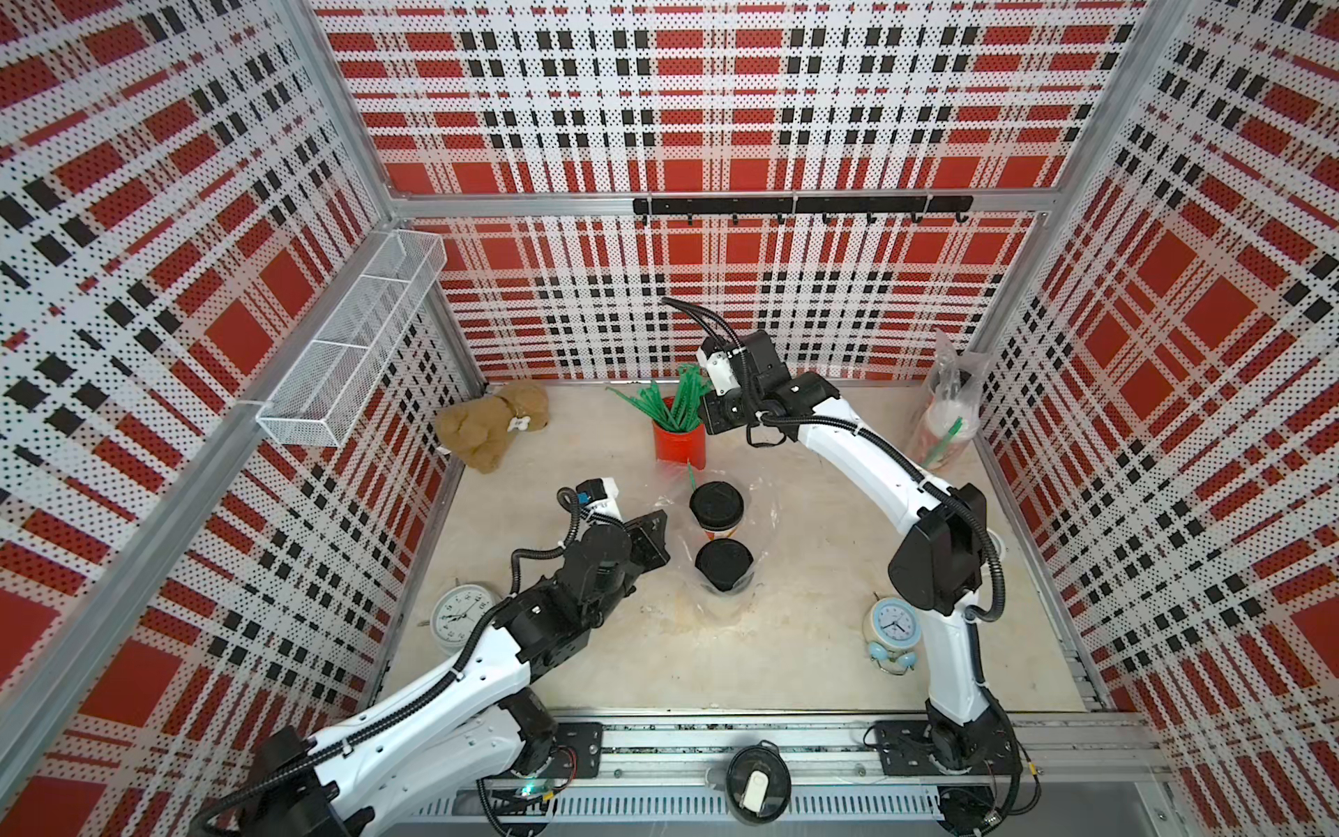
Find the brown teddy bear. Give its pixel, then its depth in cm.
(526, 404), 105.3 cm
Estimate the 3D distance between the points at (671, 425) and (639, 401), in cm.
9.8
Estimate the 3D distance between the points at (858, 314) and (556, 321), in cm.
67.5
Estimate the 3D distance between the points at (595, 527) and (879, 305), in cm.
84.4
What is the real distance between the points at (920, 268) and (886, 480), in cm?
67.2
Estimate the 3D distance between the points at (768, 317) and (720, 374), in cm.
42.2
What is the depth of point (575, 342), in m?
1.195
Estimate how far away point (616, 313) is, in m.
1.134
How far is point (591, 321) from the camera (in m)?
1.148
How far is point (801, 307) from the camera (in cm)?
112.7
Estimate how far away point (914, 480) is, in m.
0.545
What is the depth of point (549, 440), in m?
1.142
